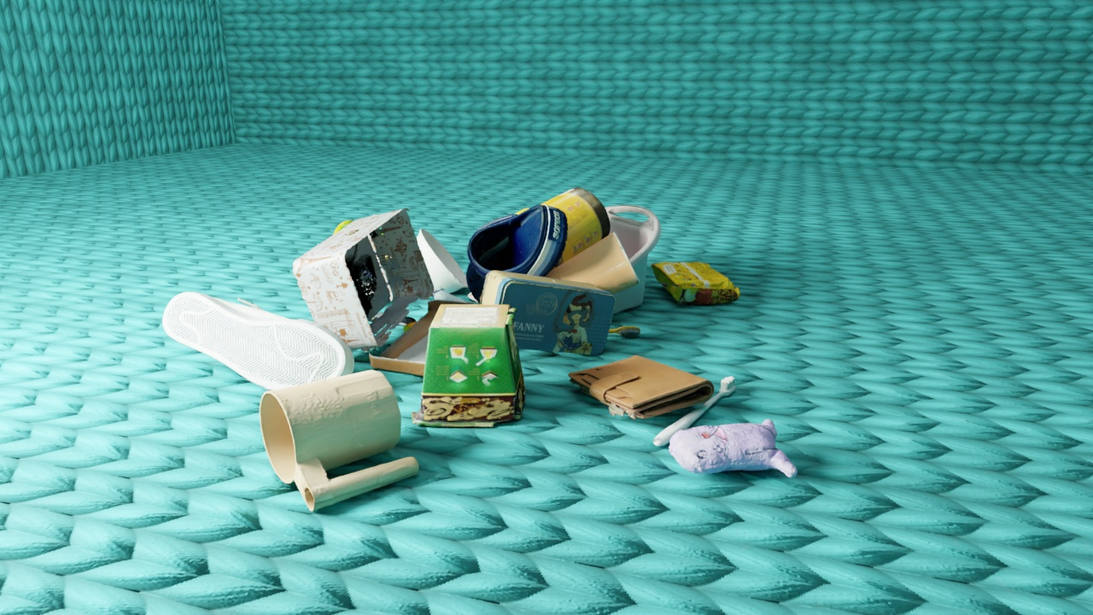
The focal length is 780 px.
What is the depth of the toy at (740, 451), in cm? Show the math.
Edges: (669, 451), (787, 457)
Actual size across the line of sight: about 10.8 cm
Size in pixels = sqrt((787 - 669)^2 + (457 - 451)^2) = 118 px
Depth = focal length * actual size / size in pixels = 780 * 10.8 / 118 = 71.4 cm
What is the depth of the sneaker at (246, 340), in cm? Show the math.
Edges: (161, 321), (353, 371)
Actual size across the line of sight: about 23.3 cm
Size in pixels = sqrt((353 - 161)^2 + (371 - 321)^2) = 198 px
Depth = focal length * actual size / size in pixels = 780 * 23.3 / 198 = 91.8 cm
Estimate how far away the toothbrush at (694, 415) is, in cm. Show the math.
Edges: (656, 446), (734, 379)
Actual size across the line of sight: about 10.8 cm
Size in pixels = sqrt((734 - 656)^2 + (446 - 379)^2) = 103 px
Depth = focal length * actual size / size in pixels = 780 * 10.8 / 103 = 81.8 cm
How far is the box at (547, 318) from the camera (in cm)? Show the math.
Edges: (480, 300), (612, 320)
Actual size across the line of sight: about 16.4 cm
Size in pixels = sqrt((612 - 480)^2 + (320 - 300)^2) = 134 px
Depth = focal length * actual size / size in pixels = 780 * 16.4 / 134 = 95.5 cm
